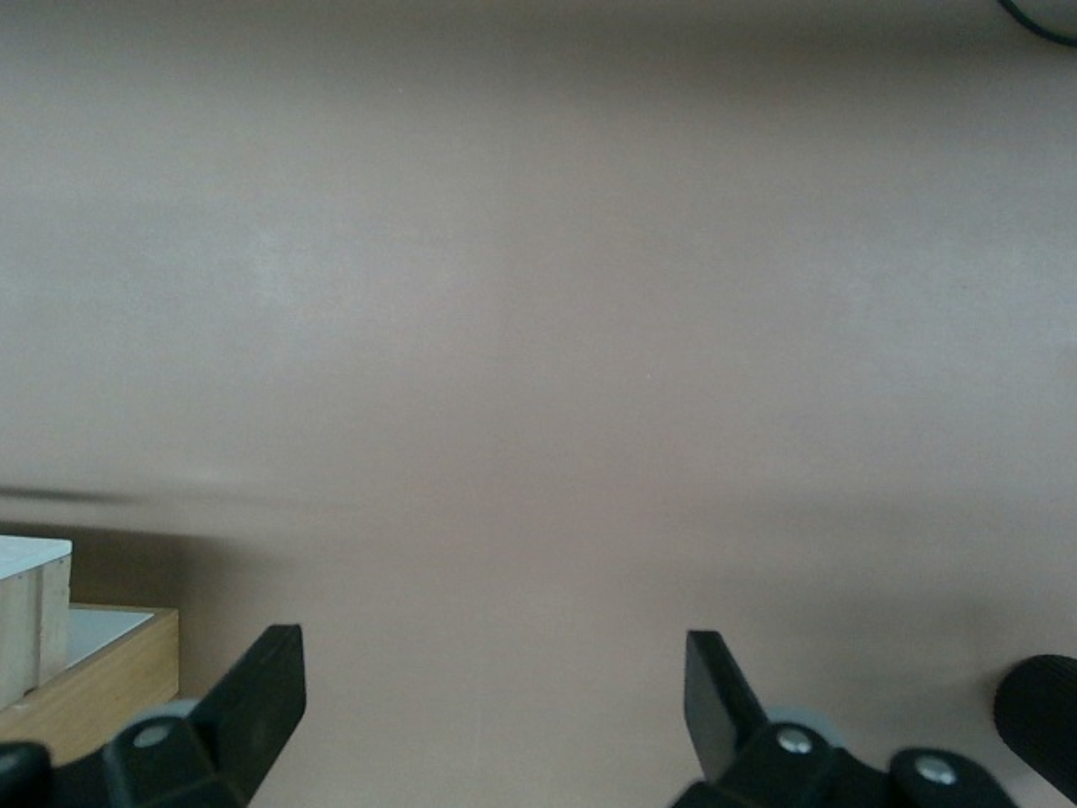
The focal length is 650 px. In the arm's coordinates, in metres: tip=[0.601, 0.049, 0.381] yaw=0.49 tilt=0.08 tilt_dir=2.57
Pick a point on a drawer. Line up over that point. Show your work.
Drawer: at (36, 606)
Going straight down, the gripper lands at: (544, 458)
Offset right in the image ≈ -0.328 m
Offset up in the image ≈ -0.077 m
Image right, in the arm's axes = (cos(yaw), sin(yaw)) = (cos(0.49), sin(0.49)) = (0.882, 0.471)
Image up, in the arm's axes = (-sin(yaw), cos(yaw)) = (-0.471, 0.882)
Move = offset right * image right + offset up * image up = -0.328 * (0.882, 0.471) + (-0.077) * (-0.471, 0.882) = (-0.253, -0.222) m
New position = tip + move = (0.601, 0.049) + (-0.253, -0.222) = (0.348, -0.173) m
Distance to move = sqrt((-0.253)^2 + (-0.222)^2) = 0.337 m
Already lined up (within 0.02 m)? 0.337 >= 0.02, so no
